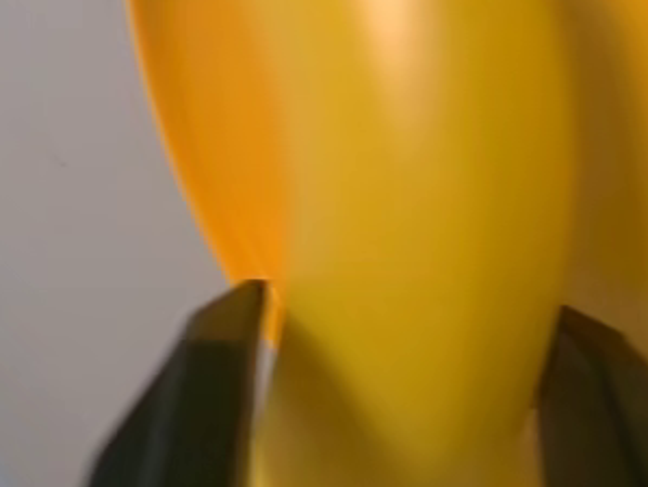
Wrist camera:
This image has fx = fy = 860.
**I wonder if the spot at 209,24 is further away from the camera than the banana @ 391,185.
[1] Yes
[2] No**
1

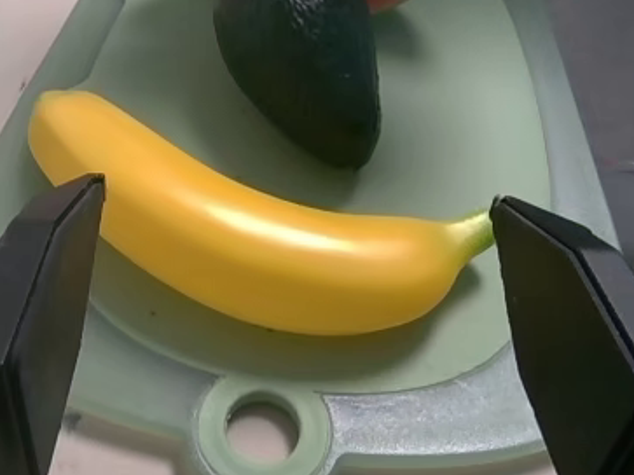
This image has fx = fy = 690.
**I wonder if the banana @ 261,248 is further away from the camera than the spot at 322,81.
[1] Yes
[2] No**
2

